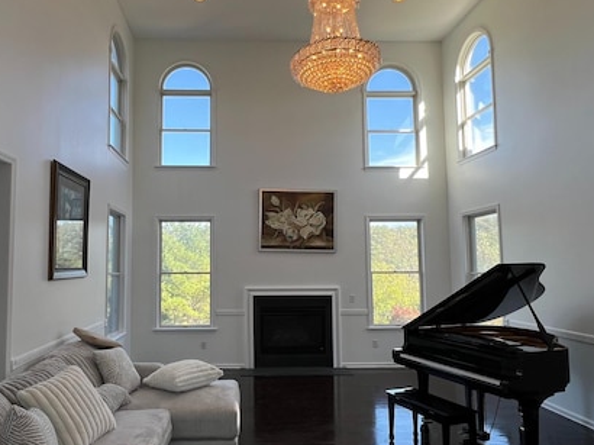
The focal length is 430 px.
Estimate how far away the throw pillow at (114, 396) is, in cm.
325.8
